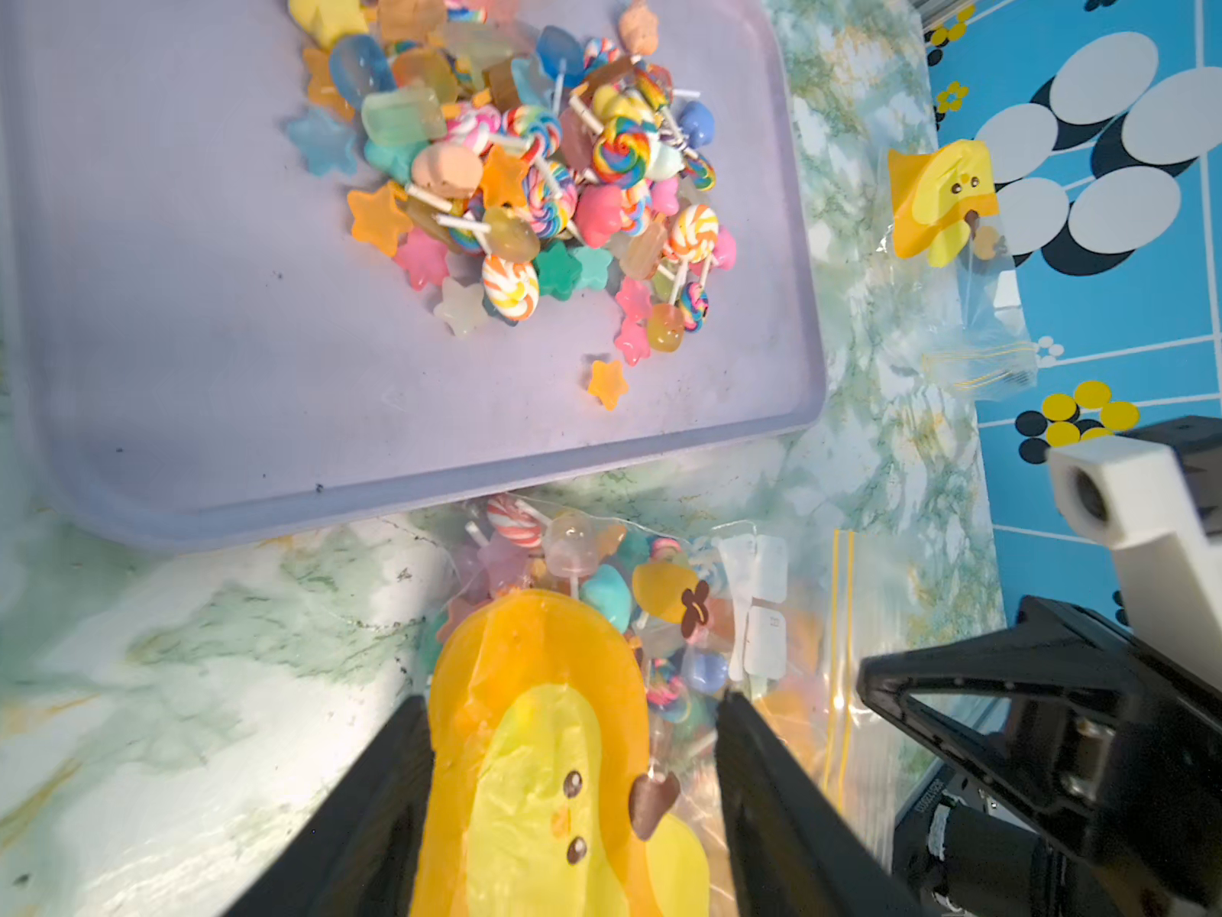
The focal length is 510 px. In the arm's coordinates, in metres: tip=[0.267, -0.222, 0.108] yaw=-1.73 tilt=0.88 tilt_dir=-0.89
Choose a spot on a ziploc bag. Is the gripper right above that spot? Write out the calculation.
Ziploc bag: at (522, 793)
Where the gripper would land: (565, 721)
Offset right in the picture ≈ 0.040 m (measured in the arm's xy plane; from this camera angle, the point appears left of the landing spot)
Offset up in the picture ≈ -0.050 m
Picture right, in the arm's axes = (cos(yaw), sin(yaw)) = (cos(-1.73), sin(-1.73)) = (-0.159, -0.987)
Picture up, in the arm's axes = (-sin(yaw), cos(yaw)) = (0.987, -0.159)
Move = offset right × picture right + offset up × picture up = 0.040 × (-0.159, -0.987) + (-0.050) × (0.987, -0.159) = (-0.056, -0.032) m
New position = tip + move = (0.267, -0.222) + (-0.056, -0.032) = (0.211, -0.254) m
Distance to move = √((-0.056)² + (-0.032)²) = 0.064 m
Lined up (within 0.02 m)? 0.064 ≥ 0.02, so no
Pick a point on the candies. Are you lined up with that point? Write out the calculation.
Candies: at (545, 183)
Where the gripper would land: (565, 721)
Offset right in the picture ≈ 0.050 m (measured in the arm's xy plane; from this camera angle, the point appears left of the landing spot)
Offset up in the picture ≈ 0.158 m
Picture right, in the arm's axes = (cos(yaw), sin(yaw)) = (cos(-1.73), sin(-1.73)) = (-0.159, -0.987)
Picture up, in the arm's axes = (-sin(yaw), cos(yaw)) = (0.987, -0.159)
Move = offset right × picture right + offset up × picture up = 0.050 × (-0.159, -0.987) + 0.158 × (0.987, -0.159) = (0.148, -0.074) m
New position = tip + move = (0.267, -0.222) + (0.148, -0.074) = (0.415, -0.296) m
Distance to move = √(0.148² + (-0.074)²) = 0.165 m
Lined up (within 0.02 m)? 0.165 ≥ 0.02, so no
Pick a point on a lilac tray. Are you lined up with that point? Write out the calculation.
Lilac tray: at (187, 318)
Where the gripper would land: (565, 721)
Offset right in the picture ≈ -0.060 m
Offset up in the picture ≈ 0.089 m
Picture right, in the arm's axes = (cos(yaw), sin(yaw)) = (cos(-1.73), sin(-1.73)) = (-0.159, -0.987)
Picture up, in the arm's axes = (-sin(yaw), cos(yaw)) = (0.987, -0.159)
Move = offset right × picture right + offset up × picture up = -0.060 × (-0.159, -0.987) + 0.089 × (0.987, -0.159) = (0.097, 0.045) m
New position = tip + move = (0.267, -0.222) + (0.097, 0.045) = (0.364, -0.177) m
Distance to move = √(0.097² + 0.045²) = 0.107 m
Lined up (within 0.02 m)? 0.107 ≥ 0.02, so no
